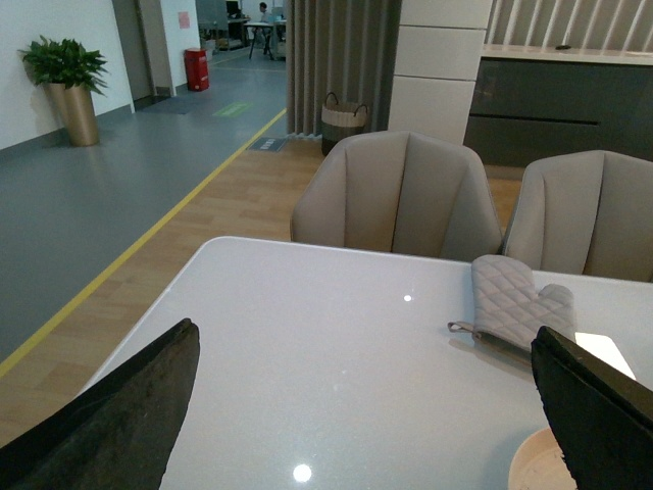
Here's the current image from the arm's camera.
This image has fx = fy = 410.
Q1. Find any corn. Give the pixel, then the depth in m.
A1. I can't find the corn in this picture.

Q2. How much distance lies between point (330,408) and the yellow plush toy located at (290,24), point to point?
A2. I don't see a yellow plush toy.

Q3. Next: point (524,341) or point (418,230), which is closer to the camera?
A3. Point (524,341)

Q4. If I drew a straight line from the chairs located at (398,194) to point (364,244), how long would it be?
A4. 0.136 m

